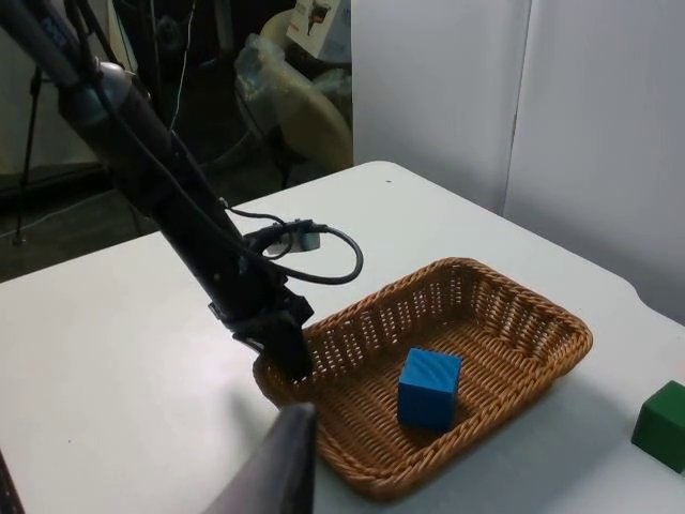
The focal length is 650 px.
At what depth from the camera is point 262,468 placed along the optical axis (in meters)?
0.09

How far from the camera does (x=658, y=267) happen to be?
0.84m

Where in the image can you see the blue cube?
(429, 389)

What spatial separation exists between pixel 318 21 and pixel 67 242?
128.5 cm

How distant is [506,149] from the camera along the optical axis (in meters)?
0.99

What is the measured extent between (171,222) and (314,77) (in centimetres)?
132.6

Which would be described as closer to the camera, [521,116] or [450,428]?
[450,428]

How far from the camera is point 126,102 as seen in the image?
46.6 centimetres

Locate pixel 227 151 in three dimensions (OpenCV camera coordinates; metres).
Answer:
(-0.482, -0.525, 2.763)

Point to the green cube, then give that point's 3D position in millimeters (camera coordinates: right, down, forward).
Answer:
[664, 423], at (281, 129, 573)

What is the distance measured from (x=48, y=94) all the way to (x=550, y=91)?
6.344 ft

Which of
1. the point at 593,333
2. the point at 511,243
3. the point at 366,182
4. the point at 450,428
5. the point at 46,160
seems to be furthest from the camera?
the point at 46,160

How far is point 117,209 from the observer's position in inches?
101.18

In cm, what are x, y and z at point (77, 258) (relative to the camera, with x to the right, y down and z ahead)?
(-35.3, -2.3, 87.9)

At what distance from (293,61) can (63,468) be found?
4.636 feet

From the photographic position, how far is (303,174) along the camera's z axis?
194.1 cm

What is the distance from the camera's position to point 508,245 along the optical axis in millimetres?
906

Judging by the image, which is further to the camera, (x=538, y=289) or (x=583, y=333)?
(x=538, y=289)

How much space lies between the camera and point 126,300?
2.626 feet
